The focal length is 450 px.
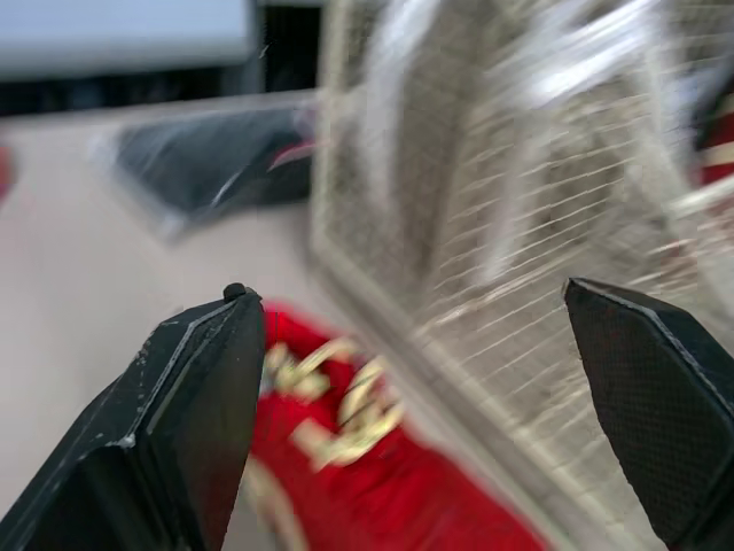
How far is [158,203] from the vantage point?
31.7 centimetres

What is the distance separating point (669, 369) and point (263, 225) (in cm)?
28.4

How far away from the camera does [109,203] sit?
31.5 cm

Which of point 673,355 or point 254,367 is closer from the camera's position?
point 673,355

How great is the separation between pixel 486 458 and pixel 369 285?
105 millimetres

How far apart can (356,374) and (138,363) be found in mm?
127

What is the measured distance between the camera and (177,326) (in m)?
0.072

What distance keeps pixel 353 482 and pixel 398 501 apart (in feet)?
0.059

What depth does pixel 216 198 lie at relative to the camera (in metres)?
0.314

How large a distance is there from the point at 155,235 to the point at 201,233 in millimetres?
29

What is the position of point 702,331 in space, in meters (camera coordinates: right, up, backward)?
(0.052, -0.009, -0.069)

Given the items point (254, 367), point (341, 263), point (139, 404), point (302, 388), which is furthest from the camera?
point (341, 263)

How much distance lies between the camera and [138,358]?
0.065 m

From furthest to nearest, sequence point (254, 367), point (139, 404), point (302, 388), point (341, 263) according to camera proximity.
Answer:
point (341, 263) → point (302, 388) → point (254, 367) → point (139, 404)

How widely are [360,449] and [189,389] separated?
0.396 ft

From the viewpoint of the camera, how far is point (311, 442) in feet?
0.554

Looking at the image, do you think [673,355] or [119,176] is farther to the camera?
[119,176]

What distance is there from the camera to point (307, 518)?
160mm

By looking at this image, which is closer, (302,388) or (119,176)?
(302,388)

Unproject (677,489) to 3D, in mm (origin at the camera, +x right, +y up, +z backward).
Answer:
(45, -32, -64)

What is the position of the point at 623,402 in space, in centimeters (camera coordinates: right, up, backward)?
(4.4, -2.3, -7.8)

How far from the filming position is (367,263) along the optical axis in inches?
9.54

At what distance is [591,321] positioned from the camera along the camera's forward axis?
0.295 ft
